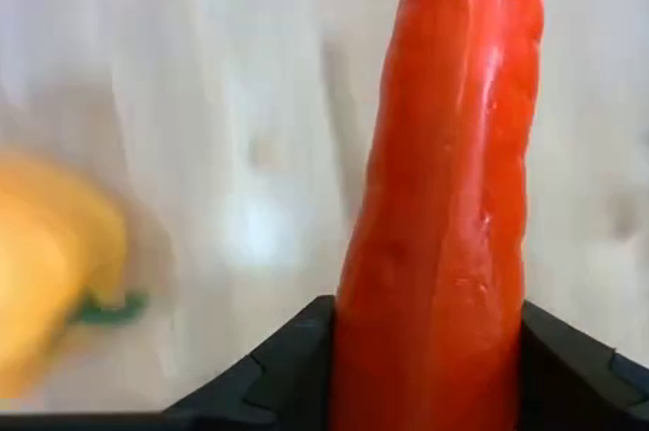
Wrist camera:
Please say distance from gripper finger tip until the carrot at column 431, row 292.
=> Close to 1.2 inches.
